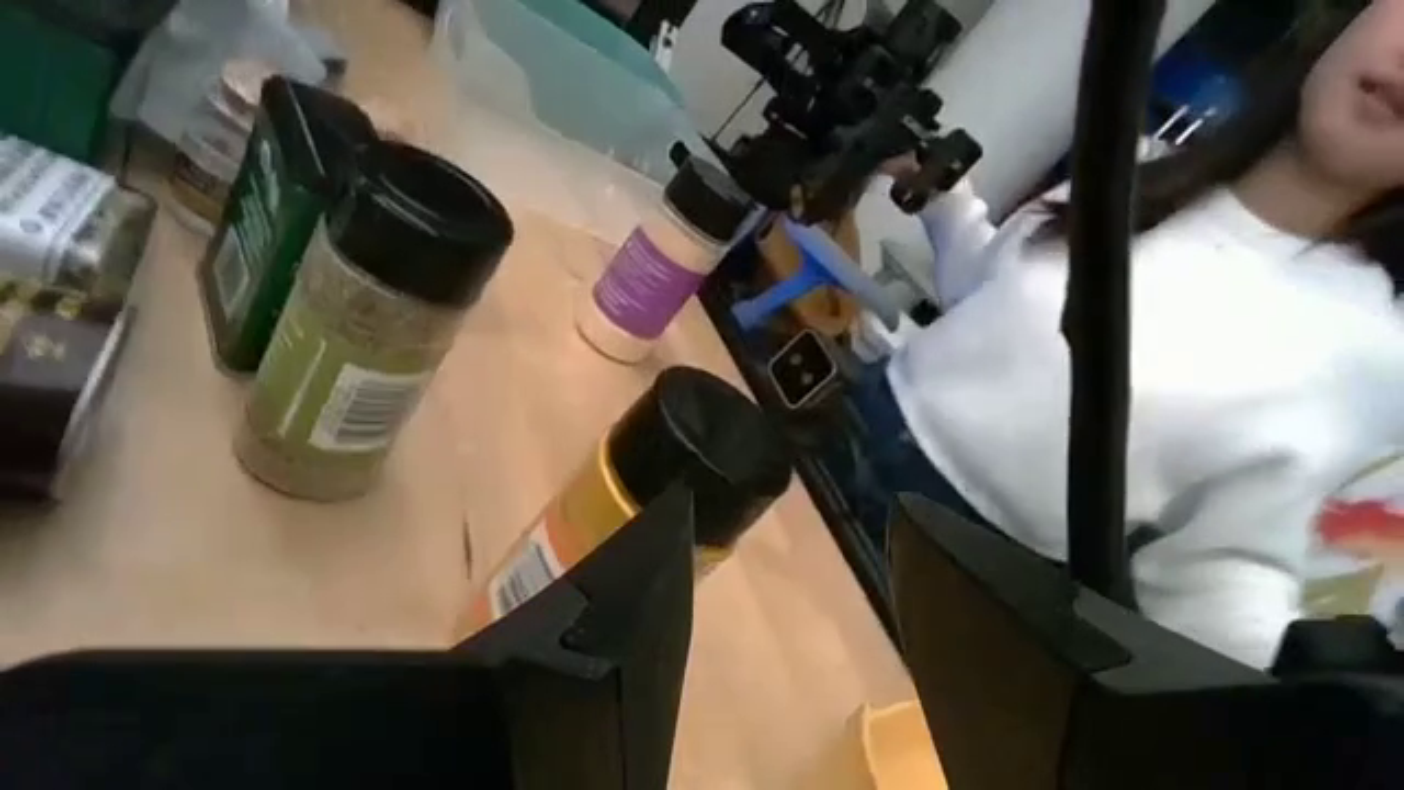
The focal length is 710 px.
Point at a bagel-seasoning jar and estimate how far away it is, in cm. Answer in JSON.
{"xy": [411, 240], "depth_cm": 18.7}
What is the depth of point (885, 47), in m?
0.837
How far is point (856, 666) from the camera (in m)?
0.339
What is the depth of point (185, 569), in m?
0.183
